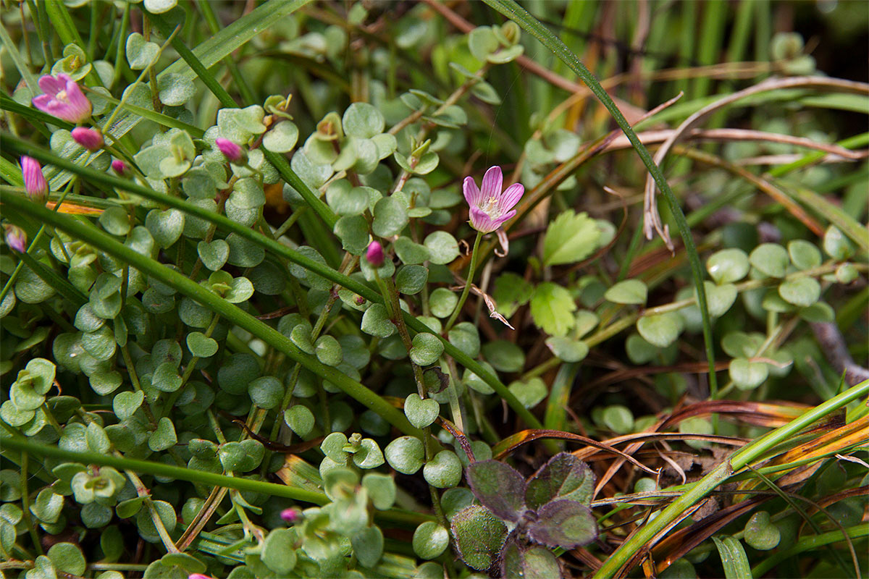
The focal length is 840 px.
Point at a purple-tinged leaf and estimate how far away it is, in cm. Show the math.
Location: (563, 525)
Edge pixels: (529, 526), (596, 523)
Size in the image = sqrt((596 - 529)**2 + (526 - 523)**2) = 67 px
Real size ~ 1.2 cm
Depth = focal length * real size / size in the image = 840 * 1.2 / 67 = 15.0 cm
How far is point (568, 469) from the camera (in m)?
0.156
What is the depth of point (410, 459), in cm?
15.6
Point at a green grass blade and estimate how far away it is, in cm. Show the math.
Location: (233, 104)
Edge pixels: (160, 16), (332, 260)
Size in the image = sqrt((332 - 160)**2 + (260 - 16)**2) = 299 px
Real size ~ 5.6 cm
Depth = focal length * real size / size in the image = 840 * 5.6 / 299 = 15.7 cm
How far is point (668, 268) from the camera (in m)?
0.213
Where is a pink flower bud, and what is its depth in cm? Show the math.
Location: (62, 99)
Edge pixels: (39, 85), (90, 114)
Size in the image = sqrt((90 - 39)**2 + (114 - 85)**2) = 59 px
Real size ~ 1.0 cm
Depth = focal length * real size / size in the image = 840 * 1.0 / 59 = 14.2 cm
